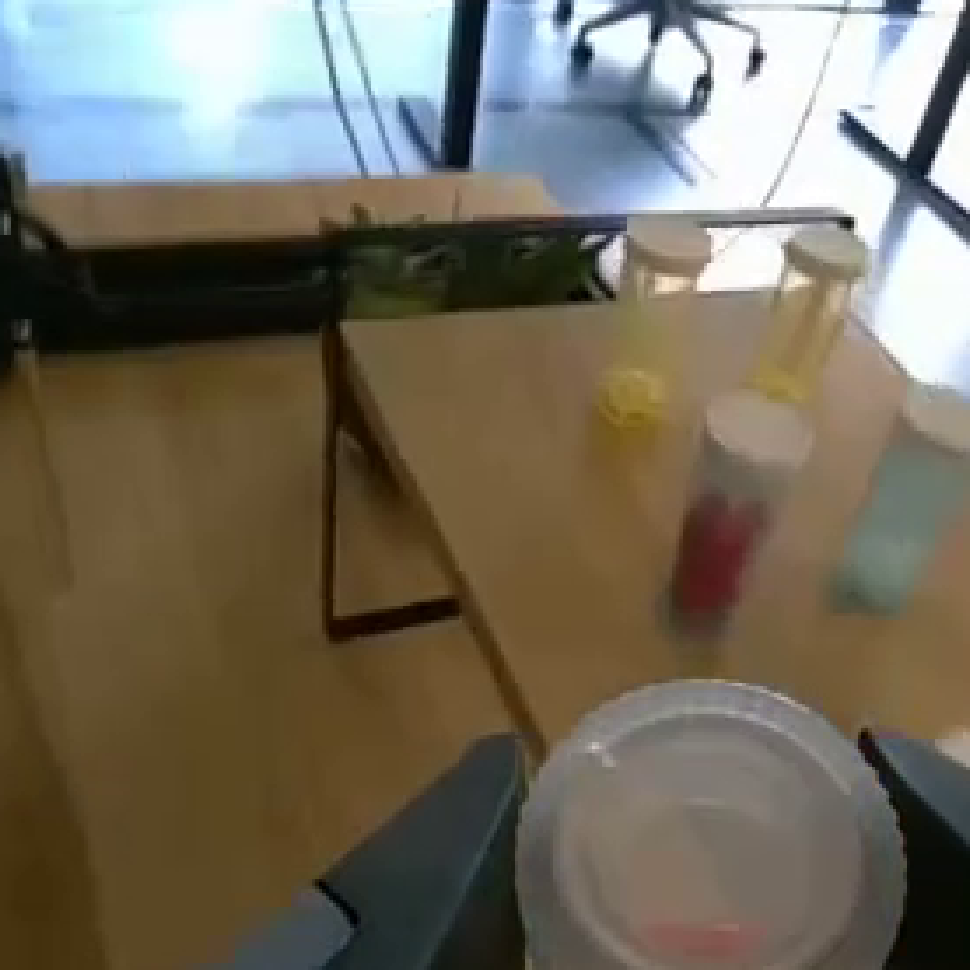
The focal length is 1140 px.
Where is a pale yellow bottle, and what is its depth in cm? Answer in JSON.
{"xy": [667, 246], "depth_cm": 32.5}
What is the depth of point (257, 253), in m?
0.644
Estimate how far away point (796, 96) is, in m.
3.484
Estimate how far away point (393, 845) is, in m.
0.080
